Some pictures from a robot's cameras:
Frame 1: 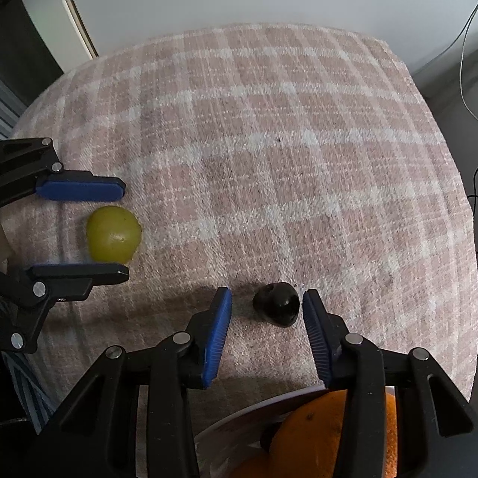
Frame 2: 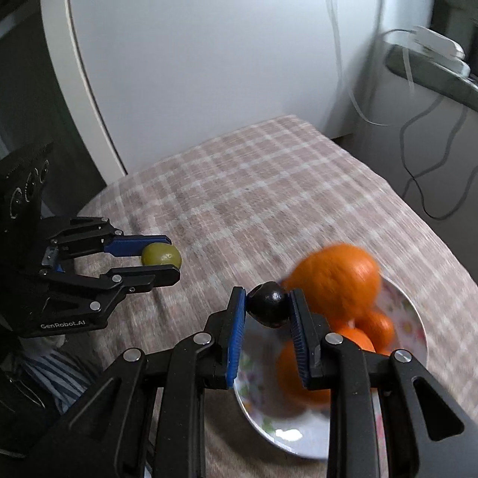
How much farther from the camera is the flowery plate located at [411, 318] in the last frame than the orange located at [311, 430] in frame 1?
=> 4.3 inches
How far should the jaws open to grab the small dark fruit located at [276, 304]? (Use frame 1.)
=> Approx. 1.0 inches
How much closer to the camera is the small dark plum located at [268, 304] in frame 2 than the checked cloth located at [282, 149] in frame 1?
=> 1.1 inches
